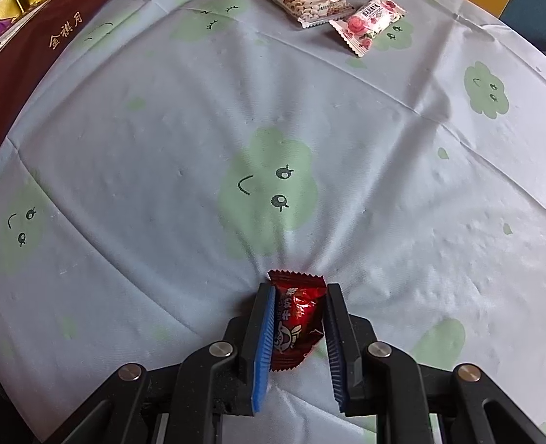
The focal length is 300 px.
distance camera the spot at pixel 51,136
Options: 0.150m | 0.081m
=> 0.150m
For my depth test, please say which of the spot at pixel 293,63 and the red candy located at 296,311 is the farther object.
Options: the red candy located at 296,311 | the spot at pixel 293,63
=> the spot at pixel 293,63
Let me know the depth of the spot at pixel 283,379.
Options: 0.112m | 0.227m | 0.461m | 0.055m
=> 0.112m
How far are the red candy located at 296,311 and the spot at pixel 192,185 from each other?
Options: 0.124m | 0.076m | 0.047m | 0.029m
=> 0.076m
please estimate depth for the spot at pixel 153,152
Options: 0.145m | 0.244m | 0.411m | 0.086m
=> 0.145m
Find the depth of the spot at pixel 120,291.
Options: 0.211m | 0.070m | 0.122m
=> 0.122m
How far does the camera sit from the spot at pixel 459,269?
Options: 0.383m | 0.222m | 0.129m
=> 0.129m
